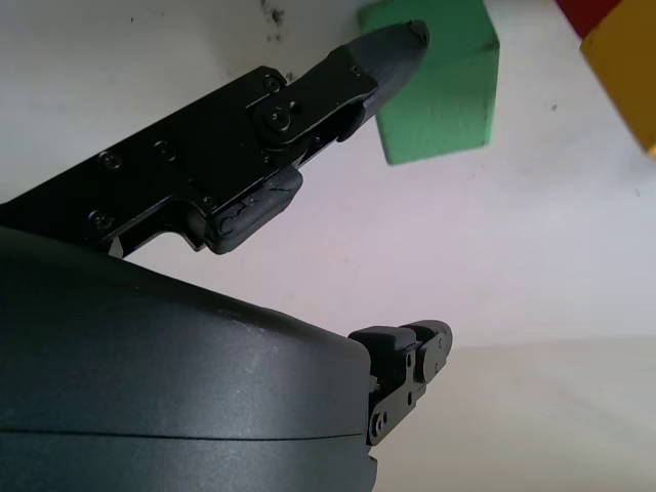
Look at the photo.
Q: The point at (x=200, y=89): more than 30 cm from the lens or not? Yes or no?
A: No.
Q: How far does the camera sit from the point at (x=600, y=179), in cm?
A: 26.9
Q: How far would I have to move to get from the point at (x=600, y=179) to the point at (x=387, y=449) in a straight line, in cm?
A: 44.4
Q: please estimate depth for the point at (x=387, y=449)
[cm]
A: 55.2
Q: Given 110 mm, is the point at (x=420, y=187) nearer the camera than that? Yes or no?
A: No.
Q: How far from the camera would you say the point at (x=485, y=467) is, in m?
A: 0.542
